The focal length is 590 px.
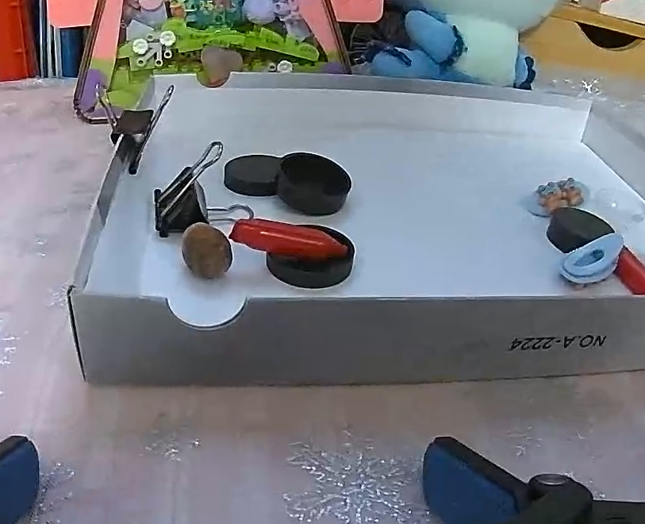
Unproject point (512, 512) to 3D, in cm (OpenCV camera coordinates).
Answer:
(3.7, 4.5, 9.9)

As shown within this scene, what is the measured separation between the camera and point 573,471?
0.16 meters

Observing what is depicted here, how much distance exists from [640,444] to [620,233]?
0.494 feet

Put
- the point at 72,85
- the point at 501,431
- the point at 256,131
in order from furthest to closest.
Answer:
1. the point at 72,85
2. the point at 256,131
3. the point at 501,431

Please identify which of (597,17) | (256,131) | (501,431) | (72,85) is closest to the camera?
(501,431)

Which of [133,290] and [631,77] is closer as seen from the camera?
[133,290]

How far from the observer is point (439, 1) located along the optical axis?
36.8cm

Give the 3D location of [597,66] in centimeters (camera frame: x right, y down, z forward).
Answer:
(25.9, -18.2, 48.8)

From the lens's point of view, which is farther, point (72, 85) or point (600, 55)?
point (600, 55)

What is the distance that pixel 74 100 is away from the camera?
354 millimetres

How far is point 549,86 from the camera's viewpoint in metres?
0.47

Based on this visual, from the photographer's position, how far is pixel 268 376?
0.560 ft

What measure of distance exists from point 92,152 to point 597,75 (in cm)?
43.7

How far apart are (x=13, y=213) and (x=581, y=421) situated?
9.81 inches

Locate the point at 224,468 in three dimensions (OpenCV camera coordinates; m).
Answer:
(-0.025, 0.055, 0.149)

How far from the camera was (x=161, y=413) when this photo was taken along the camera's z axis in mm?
161

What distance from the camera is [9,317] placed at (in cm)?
18.8

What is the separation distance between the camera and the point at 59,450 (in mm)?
145

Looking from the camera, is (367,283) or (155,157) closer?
(367,283)

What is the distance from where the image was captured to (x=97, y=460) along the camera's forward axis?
0.474 ft

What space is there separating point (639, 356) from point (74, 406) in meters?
0.19

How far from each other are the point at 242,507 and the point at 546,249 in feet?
0.61

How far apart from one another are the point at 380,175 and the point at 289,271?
0.11m
